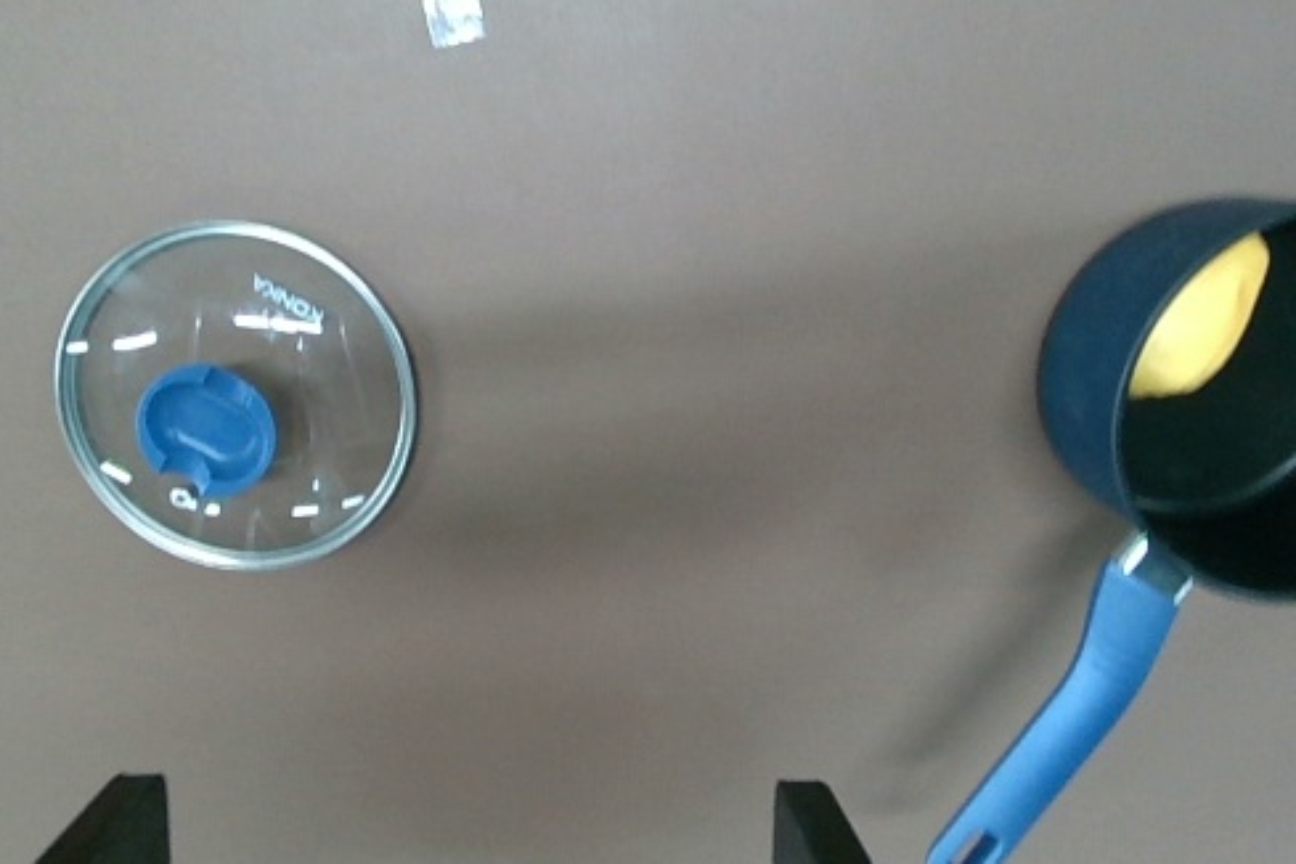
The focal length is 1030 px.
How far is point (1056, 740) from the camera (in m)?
0.441
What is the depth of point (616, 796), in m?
0.554
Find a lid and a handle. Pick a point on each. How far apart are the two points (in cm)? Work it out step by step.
Lid: pixel (234, 375), depth ≈ 44.3 cm
Handle: pixel (1143, 587), depth ≈ 43.7 cm
Difference in the image plane ≈ 40.1 cm
Depth difference = 44.3 - 43.7 = 0.6 cm
Distance = sqrt(difference in the image plane^2 + depth difference^2) = sqrt(40.1^2 + 0.6^2) = 40.1 cm
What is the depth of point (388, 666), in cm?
53.4
